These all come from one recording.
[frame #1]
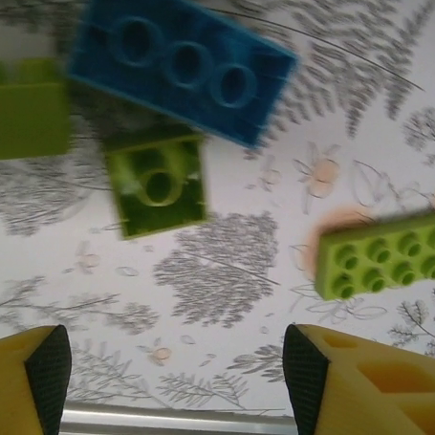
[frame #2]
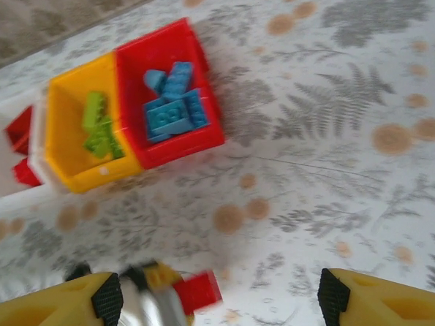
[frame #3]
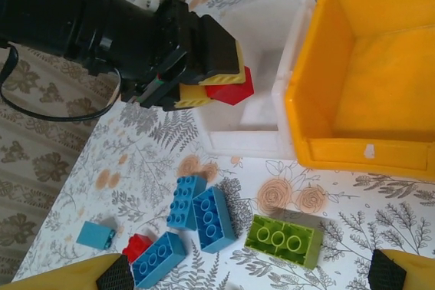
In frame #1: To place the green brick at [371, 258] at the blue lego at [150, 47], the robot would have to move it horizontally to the left in the image.
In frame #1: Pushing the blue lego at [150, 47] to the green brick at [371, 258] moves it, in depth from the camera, farther
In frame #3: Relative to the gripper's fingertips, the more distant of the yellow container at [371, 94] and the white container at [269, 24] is the white container.
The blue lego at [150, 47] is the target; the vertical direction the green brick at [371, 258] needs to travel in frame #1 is up.
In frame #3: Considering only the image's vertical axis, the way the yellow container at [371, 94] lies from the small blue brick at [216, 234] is up.
